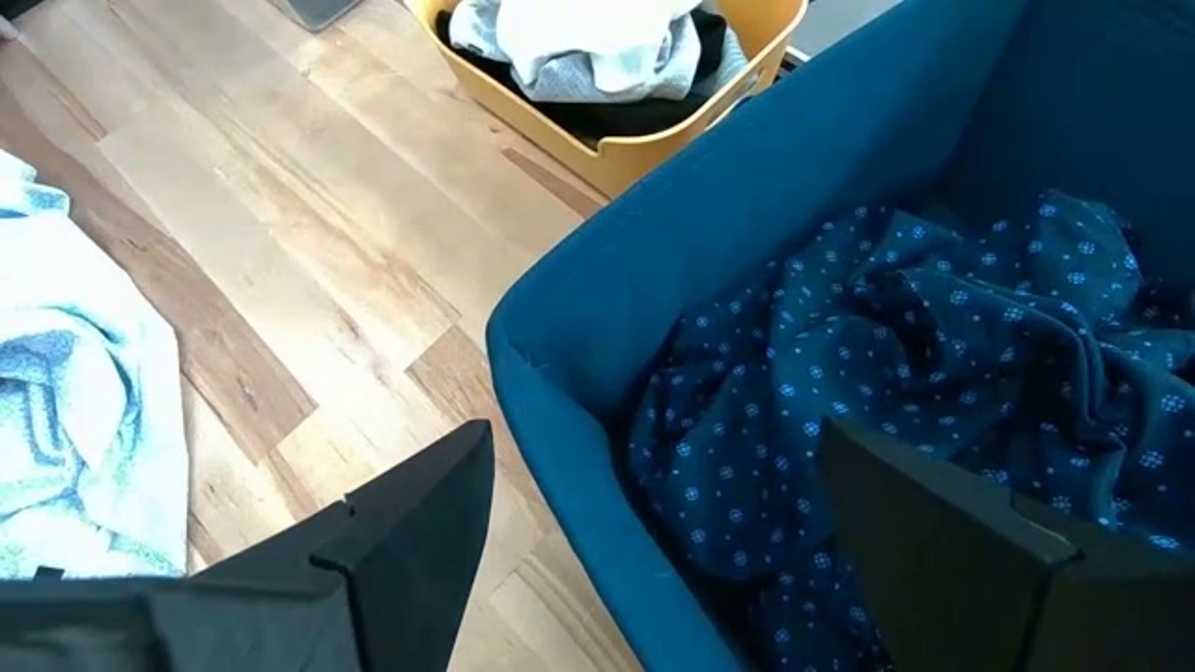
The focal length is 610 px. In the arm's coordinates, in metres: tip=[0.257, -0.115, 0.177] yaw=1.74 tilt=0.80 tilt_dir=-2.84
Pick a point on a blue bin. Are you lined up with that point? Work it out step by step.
Blue bin: at (984, 101)
Where the gripper would land if lowered straight down: (686, 526)
Error right in the image ≈ 0.150 m
Error up in the image ≈ 0.191 m
Image right, in the arm's axes = (cos(yaw), sin(yaw)) = (cos(1.74), sin(1.74)) = (-0.168, 0.986)
Image up, in the arm's axes = (-sin(yaw), cos(yaw)) = (-0.986, -0.168)
Move = error right × image right + error up × image up = 0.150 × (-0.168, 0.986) + 0.191 × (-0.986, -0.168) = (-0.214, 0.116) m
Target = tip + move = (0.257, -0.115) + (-0.214, 0.116) = (0.043, 0.001) m
Length of the move = √((-0.214)² + 0.116²) = 0.243 m
Lined up (within 0.02 m)? 0.243 ≥ 0.02, so no
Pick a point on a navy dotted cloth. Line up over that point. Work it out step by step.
Navy dotted cloth: at (994, 344)
Where the gripper would land if lowered straight down: (686, 526)
Error right in the image ≈ 0.099 m
Error up in the image ≈ 0.048 m
Image right, in the arm's axes = (cos(yaw), sin(yaw)) = (cos(1.74), sin(1.74)) = (-0.168, 0.986)
Image up, in the arm's axes = (-sin(yaw), cos(yaw)) = (-0.986, -0.168)
Move = error right × image right + error up × image up = 0.099 × (-0.168, 0.986) + 0.048 × (-0.986, -0.168) = (-0.064, 0.090) m
Target = tip + move = (0.257, -0.115) + (-0.064, 0.090) = (0.193, -0.025) m
Length of the move = √((-0.064)² + 0.090²) = 0.110 m
Lined up to begin with (within 0.02 m)? 0.110 ≥ 0.02, so no
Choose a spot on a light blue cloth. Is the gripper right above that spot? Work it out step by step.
Light blue cloth: at (94, 445)
Where the gripper would land if lowered straight down: (686, 526)
Error right in the image ≈ -0.262 m
Error up in the image ≈ 0.040 m
Image right, in the arm's axes = (cos(yaw), sin(yaw)) = (cos(1.74), sin(1.74)) = (-0.168, 0.986)
Image up, in the arm's axes = (-sin(yaw), cos(yaw)) = (-0.986, -0.168)
Move = error right × image right + error up × image up = -0.262 × (-0.168, 0.986) + 0.040 × (-0.986, -0.168) = (0.005, -0.265) m
Target = tip + move = (0.257, -0.115) + (0.005, -0.265) = (0.262, -0.380) m
Length of the move = √(0.005² + (-0.265)²) = 0.265 m
Lined up (within 0.02 m)? 0.265 ≥ 0.02, so no
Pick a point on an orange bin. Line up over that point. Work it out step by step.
Orange bin: at (611, 165)
Where the gripper would land if lowered straight down: (686, 526)
Error right in the image ≈ -0.029 m
Error up in the image ≈ 0.185 m
Image right, in the arm's axes = (cos(yaw), sin(yaw)) = (cos(1.74), sin(1.74)) = (-0.168, 0.986)
Image up, in the arm's axes = (-sin(yaw), cos(yaw)) = (-0.986, -0.168)
Move = error right × image right + error up × image up = -0.029 × (-0.168, 0.986) + 0.185 × (-0.986, -0.168) = (-0.178, -0.060) m
Target = tip + move = (0.257, -0.115) + (-0.178, -0.060) = (0.079, -0.175) m
Length of the move = √((-0.178)² + (-0.060)²) = 0.188 m
Lined up to begin with (within 0.02 m)? 0.188 ≥ 0.02, so no
